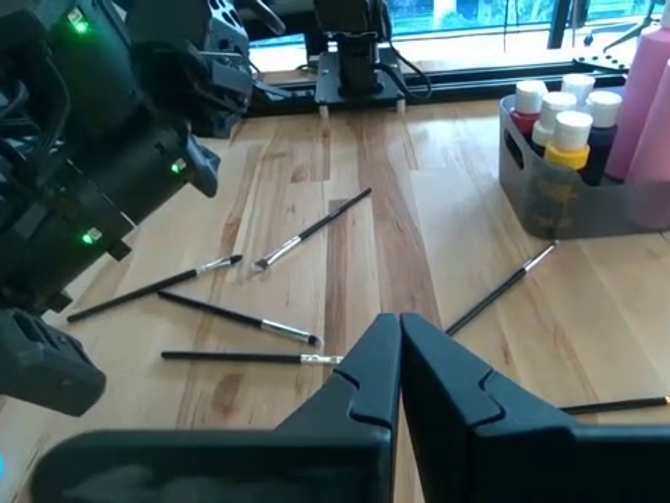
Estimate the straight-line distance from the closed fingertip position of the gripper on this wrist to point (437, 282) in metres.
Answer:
0.267

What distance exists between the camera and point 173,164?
0.246 metres

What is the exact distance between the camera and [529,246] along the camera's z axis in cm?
38.8

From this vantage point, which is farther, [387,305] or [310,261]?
[310,261]

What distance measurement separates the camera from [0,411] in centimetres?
31.8

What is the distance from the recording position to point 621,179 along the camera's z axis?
14.83 inches

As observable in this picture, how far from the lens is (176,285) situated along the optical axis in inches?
15.59

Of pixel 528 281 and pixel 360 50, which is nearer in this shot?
pixel 528 281

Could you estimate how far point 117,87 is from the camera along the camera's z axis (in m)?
0.211

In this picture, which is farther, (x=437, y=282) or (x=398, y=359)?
(x=437, y=282)

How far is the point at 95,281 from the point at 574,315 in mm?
400

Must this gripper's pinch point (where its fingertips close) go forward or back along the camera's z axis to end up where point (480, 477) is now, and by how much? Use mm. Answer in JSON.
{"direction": "back", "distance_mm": 53}

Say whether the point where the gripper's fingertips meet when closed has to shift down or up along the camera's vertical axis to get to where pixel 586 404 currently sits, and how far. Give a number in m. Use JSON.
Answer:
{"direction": "down", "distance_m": 0.078}

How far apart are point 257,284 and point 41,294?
0.586 ft

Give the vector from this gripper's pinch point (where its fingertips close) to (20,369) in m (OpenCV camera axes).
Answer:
(-0.137, 0.027, 0.071)

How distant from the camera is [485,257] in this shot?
15.10 inches

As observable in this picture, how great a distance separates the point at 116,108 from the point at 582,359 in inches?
12.42

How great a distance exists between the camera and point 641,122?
0.346 m

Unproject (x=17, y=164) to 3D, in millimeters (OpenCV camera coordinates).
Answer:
(-138, -38, 205)

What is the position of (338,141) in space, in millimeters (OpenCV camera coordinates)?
(5, -137, 569)

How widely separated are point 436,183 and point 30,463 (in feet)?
1.329

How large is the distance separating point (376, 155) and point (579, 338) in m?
0.309

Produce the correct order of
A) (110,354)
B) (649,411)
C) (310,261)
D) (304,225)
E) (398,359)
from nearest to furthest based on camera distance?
(398,359) < (649,411) < (110,354) < (310,261) < (304,225)

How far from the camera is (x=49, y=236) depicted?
0.219 meters

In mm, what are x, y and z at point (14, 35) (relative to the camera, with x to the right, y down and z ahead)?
(-120, -81, 175)

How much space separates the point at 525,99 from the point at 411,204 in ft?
0.465

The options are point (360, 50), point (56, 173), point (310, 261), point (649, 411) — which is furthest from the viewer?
point (360, 50)
